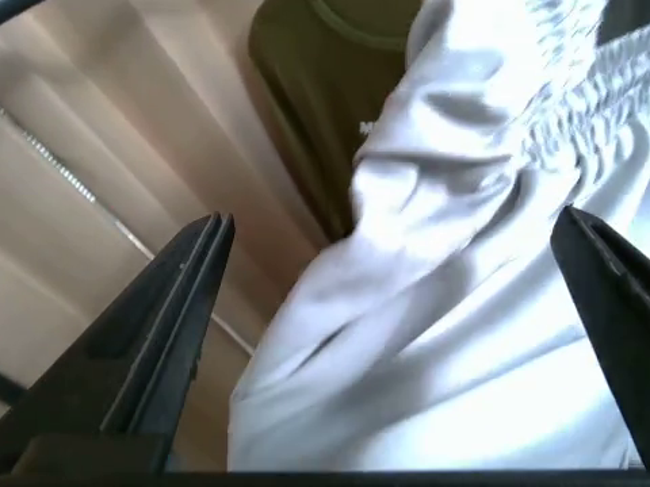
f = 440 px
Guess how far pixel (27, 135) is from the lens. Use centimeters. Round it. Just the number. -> 55
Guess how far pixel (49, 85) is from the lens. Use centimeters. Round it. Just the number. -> 54
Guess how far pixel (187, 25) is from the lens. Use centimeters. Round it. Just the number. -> 59
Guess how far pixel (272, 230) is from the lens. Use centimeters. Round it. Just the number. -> 76
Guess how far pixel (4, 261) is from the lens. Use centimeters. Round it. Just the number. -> 58
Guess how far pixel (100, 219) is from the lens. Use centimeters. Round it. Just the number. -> 63
